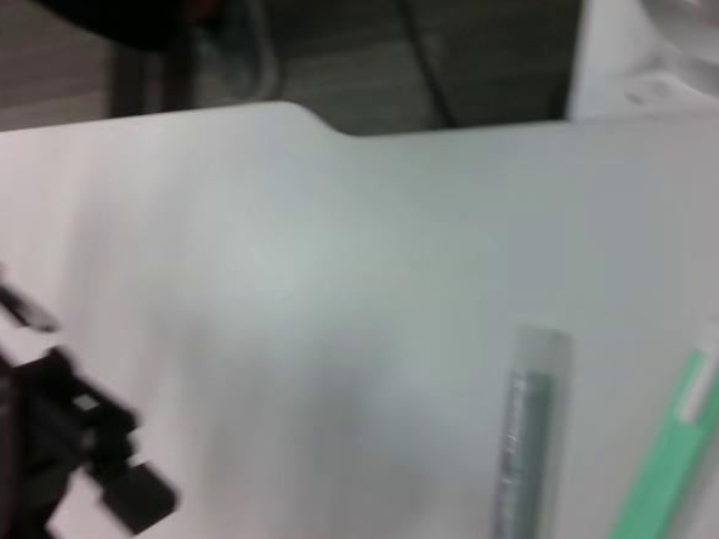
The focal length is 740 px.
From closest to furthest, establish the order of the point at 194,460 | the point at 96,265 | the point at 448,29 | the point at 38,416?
the point at 38,416, the point at 194,460, the point at 96,265, the point at 448,29

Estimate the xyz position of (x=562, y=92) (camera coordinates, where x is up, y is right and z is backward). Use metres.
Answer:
(0.305, 0.350, -1.292)

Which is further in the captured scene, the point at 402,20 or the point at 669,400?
the point at 402,20

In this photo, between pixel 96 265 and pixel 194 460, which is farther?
pixel 96 265

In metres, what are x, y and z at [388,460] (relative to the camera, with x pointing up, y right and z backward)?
(-0.086, 0.013, -0.333)

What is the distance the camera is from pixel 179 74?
1713 mm

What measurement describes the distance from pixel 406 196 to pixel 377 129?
115.6 cm

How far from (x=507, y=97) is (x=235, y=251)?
40.98 inches

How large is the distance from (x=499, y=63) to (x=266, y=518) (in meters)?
1.171

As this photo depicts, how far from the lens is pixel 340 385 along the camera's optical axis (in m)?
0.354

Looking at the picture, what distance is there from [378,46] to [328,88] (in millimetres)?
135

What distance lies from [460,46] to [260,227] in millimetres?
1131

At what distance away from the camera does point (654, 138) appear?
301mm

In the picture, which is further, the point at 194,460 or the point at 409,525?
the point at 194,460

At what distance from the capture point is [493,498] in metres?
0.304

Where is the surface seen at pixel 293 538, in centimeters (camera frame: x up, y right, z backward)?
(-12.8, -3.1, -35.1)

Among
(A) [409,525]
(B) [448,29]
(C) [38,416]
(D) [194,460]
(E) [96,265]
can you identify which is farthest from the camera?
(B) [448,29]

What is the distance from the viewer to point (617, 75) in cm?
89.5

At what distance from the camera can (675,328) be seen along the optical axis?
28.1cm

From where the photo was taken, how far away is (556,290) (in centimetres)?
30.8

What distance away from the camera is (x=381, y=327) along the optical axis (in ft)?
1.143

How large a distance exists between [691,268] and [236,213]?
23.8cm

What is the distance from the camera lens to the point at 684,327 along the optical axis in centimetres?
27.9
